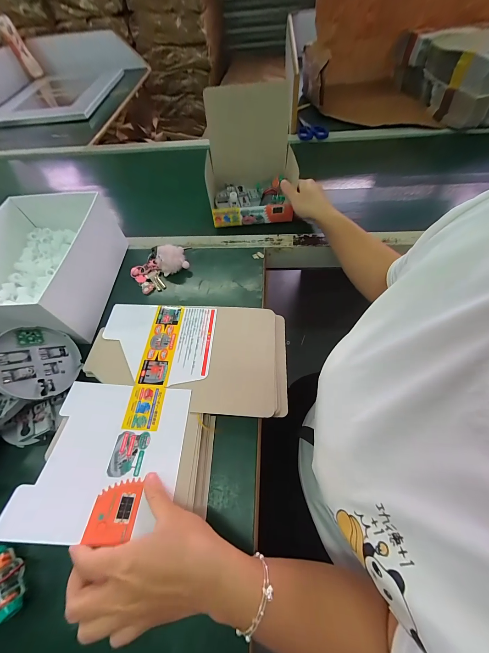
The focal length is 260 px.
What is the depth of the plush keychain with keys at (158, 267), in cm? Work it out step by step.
Edge pixels: (141, 290), (189, 248)
Real size parallel to the image plane: about 12.3 cm
Apparent size = sqrt((189 - 141)^2 + (290 - 248)^2) = 64 px
Distance = focal length * real size / apparent size = 260 * 12.3 / 64 = 50.0 cm
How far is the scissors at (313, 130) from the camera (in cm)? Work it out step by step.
Edge pixels: (299, 127), (327, 138)
Real size parallel to the image plane: about 9.2 cm
Apparent size = sqrt((327 - 299)^2 + (138 - 127)^2) = 30 px
Distance = focal length * real size / apparent size = 260 * 9.2 / 30 = 79.7 cm
